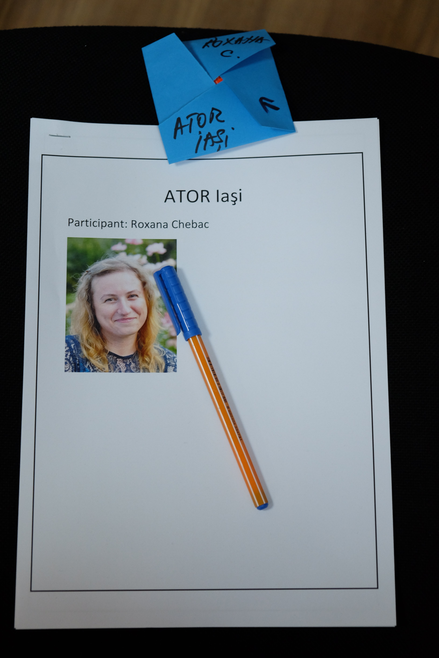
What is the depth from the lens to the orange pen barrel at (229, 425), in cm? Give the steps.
Opposite edges: (161, 267), (262, 509)
Physical size across the line of sight ~ 15.0 cm
Size in pixels = sqrt((262 - 161)**2 + (509 - 267)**2) = 262 px
Focal length ~ 1110 px
Distance from the camera = focal length * physical size / size in pixels = 1110 * 15.0 / 262 = 63.5 cm
